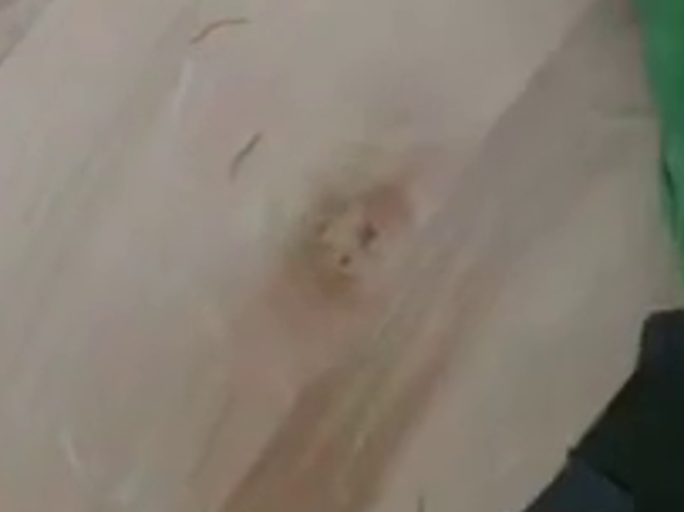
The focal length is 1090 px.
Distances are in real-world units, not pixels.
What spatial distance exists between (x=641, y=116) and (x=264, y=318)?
0.140 feet

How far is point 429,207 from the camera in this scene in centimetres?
10.9

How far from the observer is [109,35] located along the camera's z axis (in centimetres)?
11.9

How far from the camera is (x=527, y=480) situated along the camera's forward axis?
0.351ft

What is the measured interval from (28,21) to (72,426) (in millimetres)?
42

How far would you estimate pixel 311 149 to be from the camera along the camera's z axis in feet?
0.371

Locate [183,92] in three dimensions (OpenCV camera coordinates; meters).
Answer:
(-0.015, -0.017, 0.117)

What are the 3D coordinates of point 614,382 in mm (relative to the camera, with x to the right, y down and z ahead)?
(26, 12, 104)

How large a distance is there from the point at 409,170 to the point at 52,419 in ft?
0.144

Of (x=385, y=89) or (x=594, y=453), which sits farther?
(x=385, y=89)

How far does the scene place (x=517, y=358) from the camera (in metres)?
0.107

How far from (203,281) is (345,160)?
1.9 centimetres

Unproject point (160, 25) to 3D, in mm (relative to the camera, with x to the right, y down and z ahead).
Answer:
(-18, -24, 118)

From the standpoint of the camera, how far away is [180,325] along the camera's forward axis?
117 mm

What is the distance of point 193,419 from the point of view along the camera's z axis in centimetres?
11.7

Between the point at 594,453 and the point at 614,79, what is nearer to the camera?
the point at 594,453

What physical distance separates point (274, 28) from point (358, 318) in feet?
0.100

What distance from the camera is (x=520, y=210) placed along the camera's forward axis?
0.107m

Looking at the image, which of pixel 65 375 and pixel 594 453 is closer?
pixel 594 453

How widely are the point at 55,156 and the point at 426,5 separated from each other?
41 mm

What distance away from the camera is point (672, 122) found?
0.330 feet
